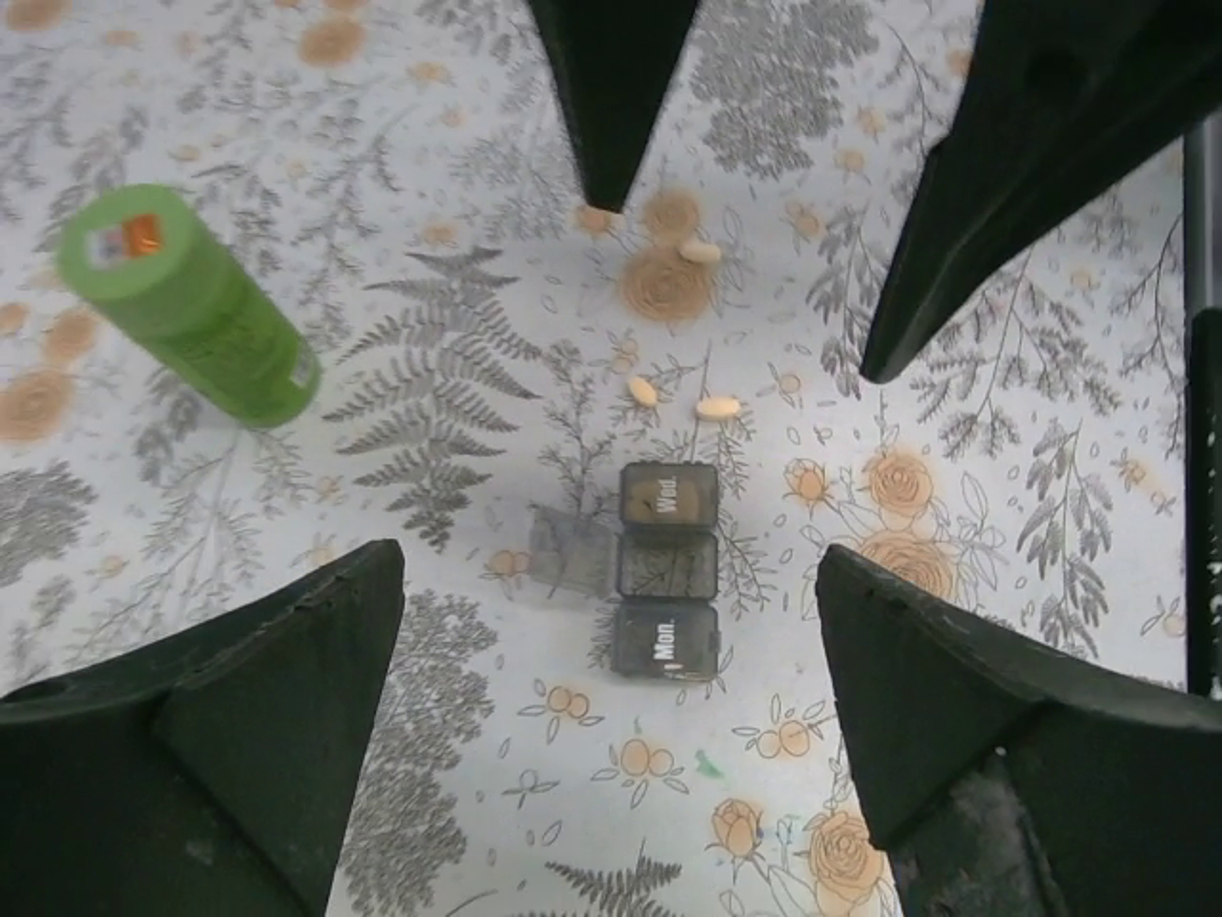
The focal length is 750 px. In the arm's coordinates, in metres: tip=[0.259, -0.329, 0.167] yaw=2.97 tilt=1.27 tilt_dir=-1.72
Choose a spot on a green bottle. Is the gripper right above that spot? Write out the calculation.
Green bottle: at (138, 256)
Spot straight below the gripper: (636, 665)
Error right in the image ≈ -0.168 m
Error up in the image ≈ 0.125 m
Image right, in the arm's axes = (cos(yaw), sin(yaw)) = (cos(2.97), sin(2.97)) = (-0.985, 0.171)
Image up, in the arm's axes = (-sin(yaw), cos(yaw)) = (-0.171, -0.985)
Move = error right × image right + error up × image up = -0.168 × (-0.985, 0.171) + 0.125 × (-0.171, -0.985) = (0.144, -0.152) m
Target = tip + move = (0.259, -0.329) + (0.144, -0.152) = (0.403, -0.481) m
Length of the move = √(0.144² + (-0.152)²) = 0.209 m
Lined up (within 0.02 m)? 0.209 ≥ 0.02, so no
